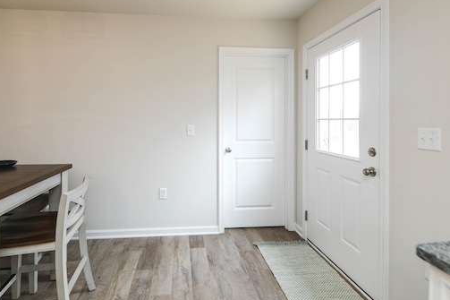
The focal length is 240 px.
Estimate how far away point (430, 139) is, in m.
1.26
